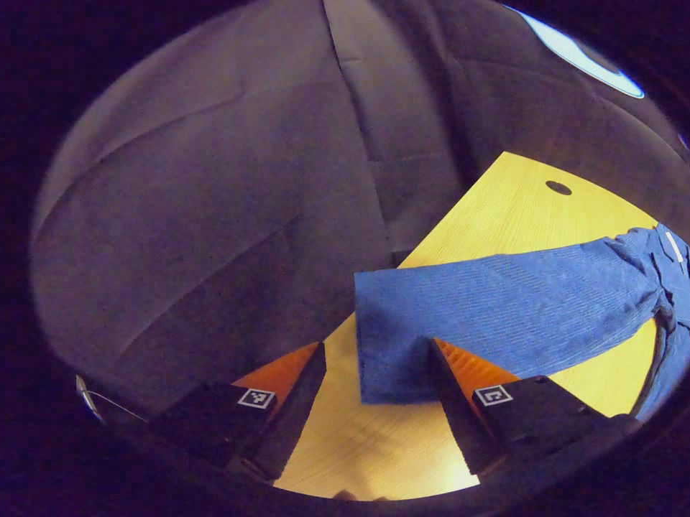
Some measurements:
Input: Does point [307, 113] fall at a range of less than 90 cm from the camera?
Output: yep
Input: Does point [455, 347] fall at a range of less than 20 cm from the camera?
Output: yep
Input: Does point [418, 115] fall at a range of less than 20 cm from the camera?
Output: nope
